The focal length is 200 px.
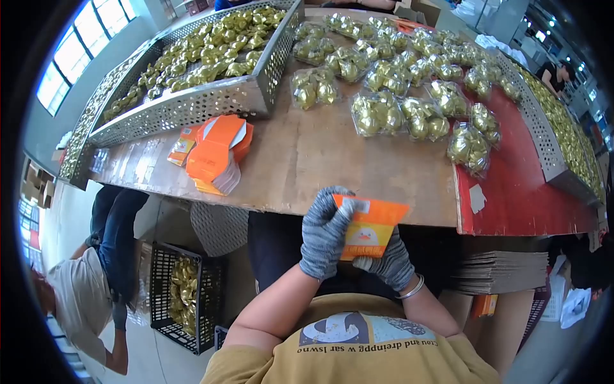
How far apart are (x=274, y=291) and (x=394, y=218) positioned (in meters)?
0.221

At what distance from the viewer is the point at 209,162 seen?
1.230ft

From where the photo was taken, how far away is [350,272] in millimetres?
495

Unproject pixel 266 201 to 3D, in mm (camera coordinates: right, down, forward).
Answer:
(-116, 13, 402)

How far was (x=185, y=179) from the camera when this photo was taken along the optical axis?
0.423 meters

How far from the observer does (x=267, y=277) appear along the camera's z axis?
44.2 centimetres

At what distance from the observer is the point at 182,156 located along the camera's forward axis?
0.433m

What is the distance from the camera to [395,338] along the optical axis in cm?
20.6

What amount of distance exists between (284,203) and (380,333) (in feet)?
0.979

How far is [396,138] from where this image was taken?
1.447ft

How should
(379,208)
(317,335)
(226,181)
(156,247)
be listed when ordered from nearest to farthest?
(317,335) < (379,208) < (226,181) < (156,247)

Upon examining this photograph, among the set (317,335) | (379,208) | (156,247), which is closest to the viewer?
(317,335)

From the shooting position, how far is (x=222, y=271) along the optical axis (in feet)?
2.551

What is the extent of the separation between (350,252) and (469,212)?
0.306 meters

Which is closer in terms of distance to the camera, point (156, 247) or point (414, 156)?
point (414, 156)

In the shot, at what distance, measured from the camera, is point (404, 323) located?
240mm

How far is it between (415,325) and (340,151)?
14.69 inches

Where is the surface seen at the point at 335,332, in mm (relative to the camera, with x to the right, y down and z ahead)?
(19, 189, 225)

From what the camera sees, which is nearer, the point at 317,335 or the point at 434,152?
the point at 317,335

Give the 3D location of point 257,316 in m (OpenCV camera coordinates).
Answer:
(-0.111, 0.206, 0.279)

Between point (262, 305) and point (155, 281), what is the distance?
0.736 meters

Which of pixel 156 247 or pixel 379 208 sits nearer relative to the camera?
pixel 379 208

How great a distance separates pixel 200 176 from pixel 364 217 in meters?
0.342
